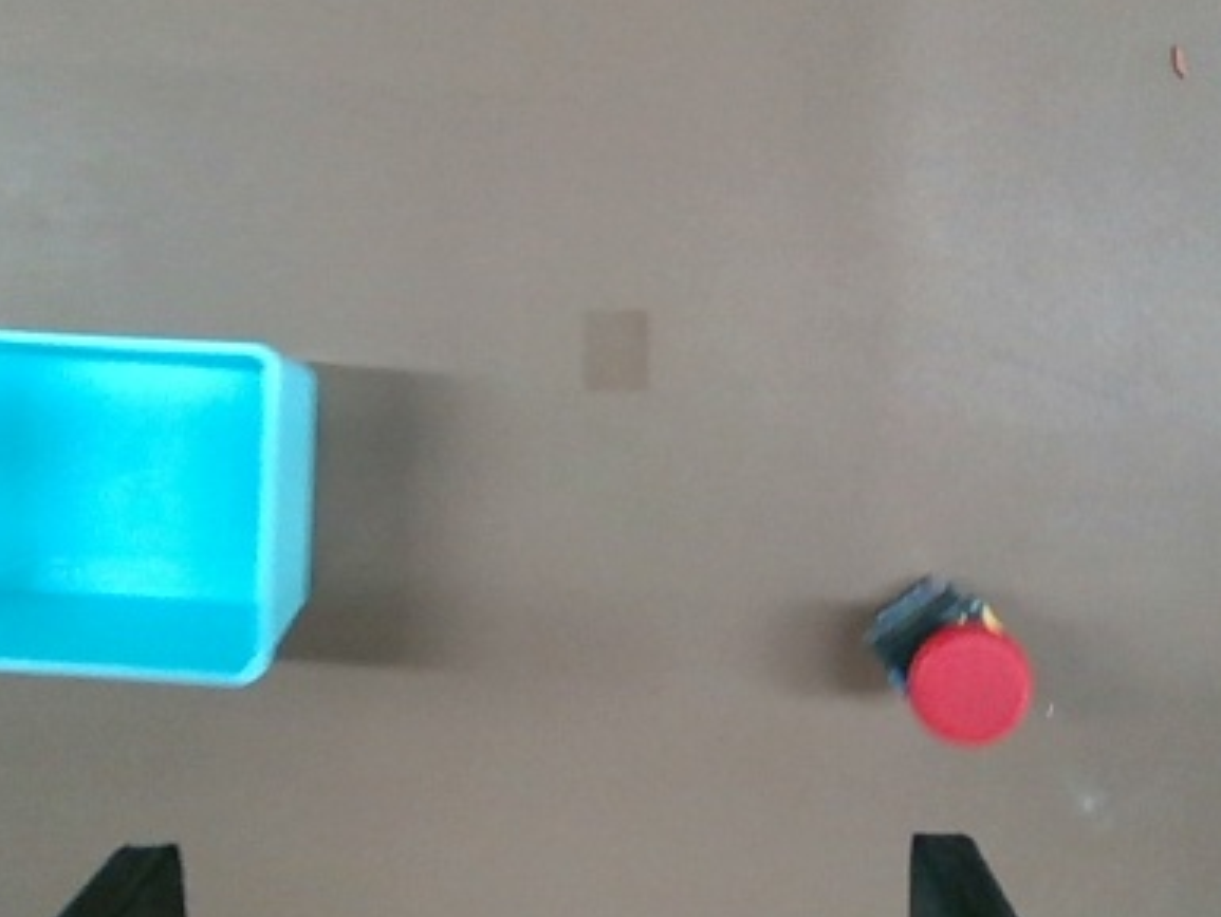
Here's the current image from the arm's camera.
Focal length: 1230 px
What's the red button seen at (972, 674)'s width? -> The breadth of the red button seen at (972, 674) is about 1.5 inches.
